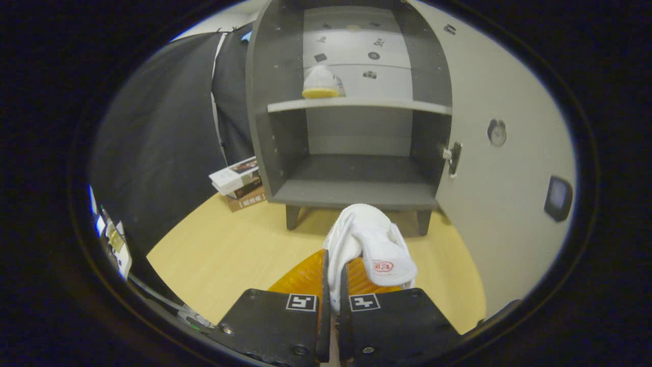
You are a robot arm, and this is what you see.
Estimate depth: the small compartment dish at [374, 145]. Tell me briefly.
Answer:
There isn't a small compartment dish in this view.
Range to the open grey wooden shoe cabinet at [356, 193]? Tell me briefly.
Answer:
Estimated at 32.4 centimeters.
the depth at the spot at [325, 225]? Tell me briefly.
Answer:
Its depth is about 43.3 centimeters.
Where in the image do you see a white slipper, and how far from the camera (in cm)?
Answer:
[367, 244], 13.2 centimeters
